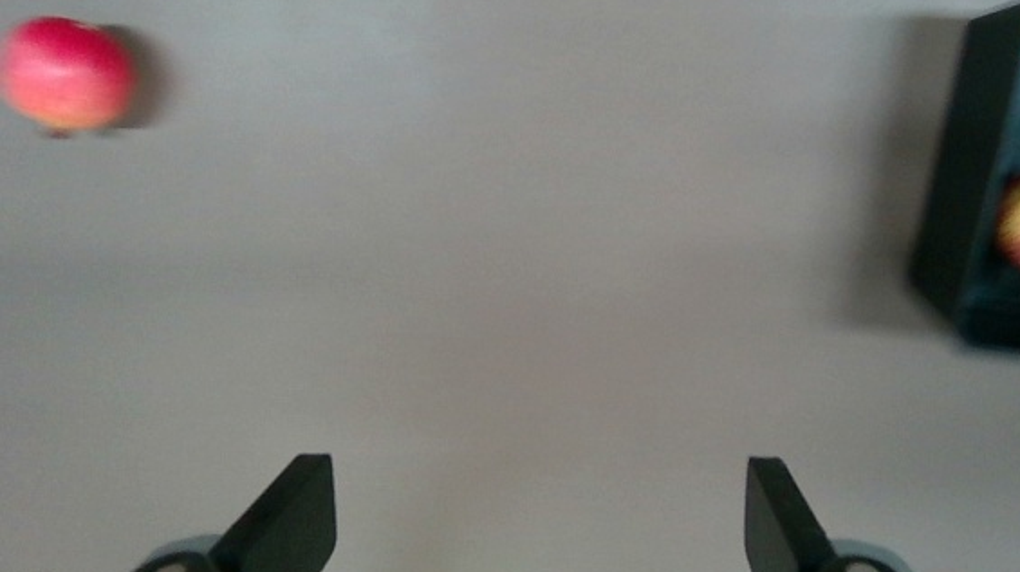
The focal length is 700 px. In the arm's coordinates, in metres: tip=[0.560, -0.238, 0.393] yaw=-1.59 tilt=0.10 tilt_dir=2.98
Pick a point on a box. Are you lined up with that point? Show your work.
Box: pixel (968, 170)
Spot straight below the gripper: (577, 214)
Offset right in the picture ≈ 0.275 m
Offset up in the picture ≈ 0.038 m
Picture right, in the arm's axes = (cos(yaw), sin(yaw)) = (cos(-1.59), sin(-1.59)) = (-0.019, -1.000)
Picture up, in the arm's axes = (-sin(yaw), cos(yaw)) = (1.000, -0.019)
Move = offset right × picture right + offset up × picture up = 0.275 × (-0.019, -1.000) + 0.038 × (1.000, -0.019) = (0.033, -0.276) m
New position = tip + move = (0.560, -0.238) + (0.033, -0.276) = (0.593, -0.514) m
Distance to move = √(0.033² + (-0.276)²) = 0.278 m
Lined up (within 0.02 m)? 0.278 ≥ 0.02, so no
